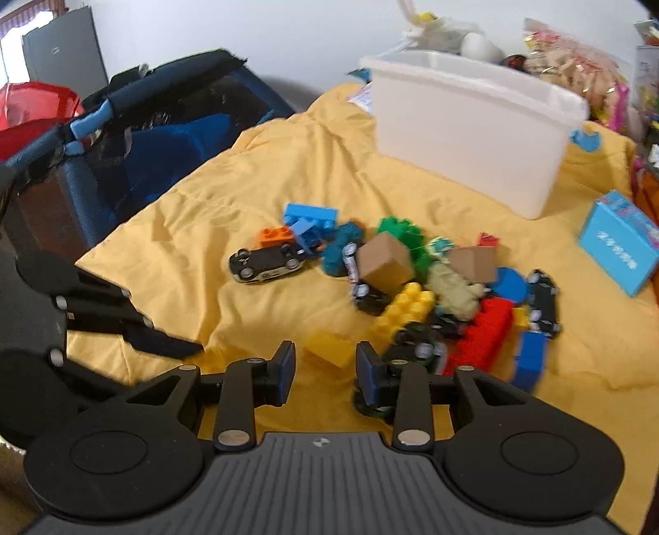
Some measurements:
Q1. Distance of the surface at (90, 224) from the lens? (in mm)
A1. Roughly 367 mm from the viewpoint.

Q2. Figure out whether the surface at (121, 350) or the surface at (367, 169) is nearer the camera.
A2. It's the surface at (121, 350).

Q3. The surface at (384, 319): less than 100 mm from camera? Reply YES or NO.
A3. NO

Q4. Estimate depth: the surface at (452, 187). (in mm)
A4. Close to 328 mm.

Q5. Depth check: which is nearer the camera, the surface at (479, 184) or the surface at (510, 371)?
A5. the surface at (510, 371)

